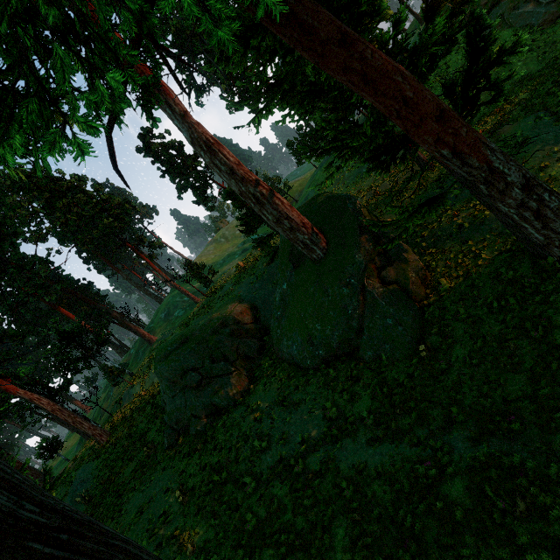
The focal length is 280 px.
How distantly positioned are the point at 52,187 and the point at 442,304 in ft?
120

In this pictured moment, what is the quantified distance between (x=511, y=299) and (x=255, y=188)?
471 inches

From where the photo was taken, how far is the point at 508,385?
27.6 ft

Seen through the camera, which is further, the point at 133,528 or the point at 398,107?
the point at 133,528

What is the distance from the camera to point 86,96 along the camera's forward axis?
1988 millimetres

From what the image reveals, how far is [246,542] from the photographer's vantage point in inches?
364

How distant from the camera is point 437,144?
14.4ft

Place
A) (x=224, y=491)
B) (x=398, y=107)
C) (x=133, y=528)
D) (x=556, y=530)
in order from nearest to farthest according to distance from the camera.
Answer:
(x=398, y=107), (x=556, y=530), (x=224, y=491), (x=133, y=528)

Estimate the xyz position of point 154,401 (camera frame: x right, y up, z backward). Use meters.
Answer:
(-9.59, -9.25, -21.38)

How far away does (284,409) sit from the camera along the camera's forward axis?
43.4ft

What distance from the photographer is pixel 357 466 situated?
359 inches

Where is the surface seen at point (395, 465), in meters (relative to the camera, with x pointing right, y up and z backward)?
(3.46, -5.53, -8.36)

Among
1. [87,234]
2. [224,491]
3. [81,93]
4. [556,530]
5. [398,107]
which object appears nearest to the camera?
[81,93]

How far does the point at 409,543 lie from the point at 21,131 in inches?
393

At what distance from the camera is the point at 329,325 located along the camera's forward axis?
1353 centimetres

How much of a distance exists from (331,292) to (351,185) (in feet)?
69.0

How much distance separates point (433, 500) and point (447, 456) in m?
1.17

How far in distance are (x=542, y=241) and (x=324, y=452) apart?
924 centimetres

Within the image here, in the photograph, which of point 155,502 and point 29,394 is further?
point 29,394

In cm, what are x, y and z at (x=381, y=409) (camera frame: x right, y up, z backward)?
(391, -499, -1082)

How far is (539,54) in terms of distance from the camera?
73.6 feet

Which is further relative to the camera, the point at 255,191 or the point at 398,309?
the point at 255,191

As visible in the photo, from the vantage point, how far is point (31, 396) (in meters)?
21.3
